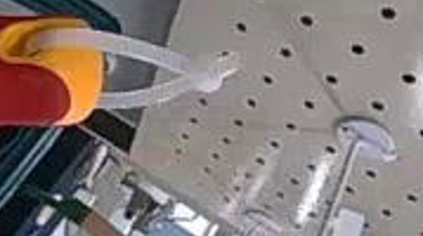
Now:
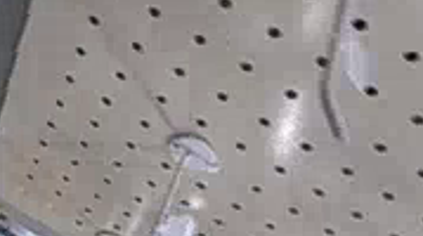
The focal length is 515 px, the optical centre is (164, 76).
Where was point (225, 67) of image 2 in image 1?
[417, 44]
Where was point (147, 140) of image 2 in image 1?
[311, 122]
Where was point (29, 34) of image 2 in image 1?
[185, 8]
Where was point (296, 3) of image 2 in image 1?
out of view
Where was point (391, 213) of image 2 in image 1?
out of view
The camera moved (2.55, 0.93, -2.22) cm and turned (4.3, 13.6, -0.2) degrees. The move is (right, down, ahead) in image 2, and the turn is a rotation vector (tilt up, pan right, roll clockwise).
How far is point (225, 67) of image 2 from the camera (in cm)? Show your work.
In image 1: (417, 44)
Lens distortion: small
With the camera's turn undone = (417, 44) rotated by (-4.3, -13.6, 0.2) degrees = (278, 84)
Parallax in x = 278 - 225 = 53 px
Pixels from centre = 278 - 164 = 114 px
Depth = (focal length · move right - pixels from centre · move ahead) / parallax = (515 · 2.55 - 114 · (-2.22)) / 53 = (1313.25 - (-253.08)) / 53 = 1566.33 / 53 = 29.6 cm
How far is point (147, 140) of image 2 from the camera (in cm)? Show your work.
In image 1: (311, 122)
Lens distortion: small
With the camera's turn undone = (311, 122) rotated by (-4.3, -13.6, 0.2) degrees = (185, 159)
Parallax in x = 185 - 147 = 38 px
Pixels from centre = 185 - 164 = 21 px
Depth = (focal length · move right - pixels from centre · move ahead) / parallax = (515 · 2.55 - 21 · (-2.22)) / 38 = (1313.25 - (-46.62)) / 38 = 1359.87 / 38 = 35.8 cm
